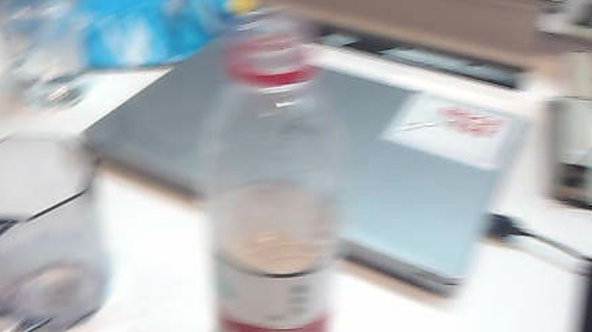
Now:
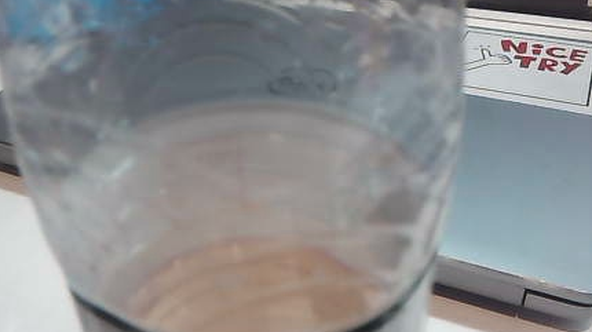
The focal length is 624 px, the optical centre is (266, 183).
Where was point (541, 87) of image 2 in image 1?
[461, 146]
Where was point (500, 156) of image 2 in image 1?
[421, 192]
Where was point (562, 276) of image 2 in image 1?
[435, 266]
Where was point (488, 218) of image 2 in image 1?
[403, 230]
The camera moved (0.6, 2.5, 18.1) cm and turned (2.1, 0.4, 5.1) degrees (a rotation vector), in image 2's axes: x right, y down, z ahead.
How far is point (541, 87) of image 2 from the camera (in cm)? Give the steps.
Match in image 1: (461, 146)
Lens distortion: small
Corrected for the turn = (461, 146) rotated by (-2.1, -0.4, -5.1) degrees = (453, 152)
Parallax in x = 453 − 541 = -88 px
Pixels from centre = 453 − 266 = 187 px
Depth = (focal length × move right − pixels from centre × move ahead) / parallax = (624 × 0.6 − 187 × 18.1) / (-88) = (374.4 − 3384.7) / (-88) = -3010.3 / (-88) = 34.2 cm
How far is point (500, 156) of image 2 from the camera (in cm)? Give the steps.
Match in image 1: (421, 192)
Lens distortion: small
Corrected for the turn = (421, 192) rotated by (-2.1, -0.4, -5.1) degrees = (418, 201)
Parallax in x = 418 − 500 = -82 px
Pixels from centre = 418 − 266 = 152 px
Depth = (focal length × move right − pixels from centre × move ahead) / parallax = (624 × 0.6 − 152 × 18.1) / (-82) = (374.4 − 2751.2) / (-82) = -2376.8 / (-82) = 29.0 cm
